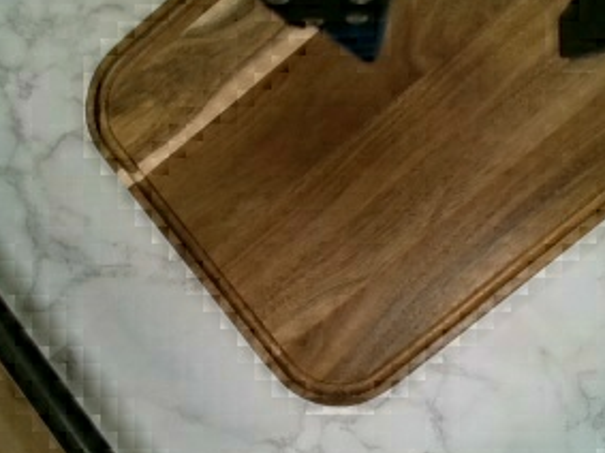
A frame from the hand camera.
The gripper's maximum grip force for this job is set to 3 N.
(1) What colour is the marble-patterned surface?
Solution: The marble-patterned surface is white with grey veins.
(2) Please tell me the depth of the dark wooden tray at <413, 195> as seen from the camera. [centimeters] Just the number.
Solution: 44.3
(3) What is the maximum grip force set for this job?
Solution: The maximum grip force is set to 3 N.
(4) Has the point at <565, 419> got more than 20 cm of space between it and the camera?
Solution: Yes.
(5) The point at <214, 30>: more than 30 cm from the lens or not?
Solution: Yes.
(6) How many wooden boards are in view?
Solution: There is one wooden board in view.
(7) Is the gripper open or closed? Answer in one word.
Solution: Open
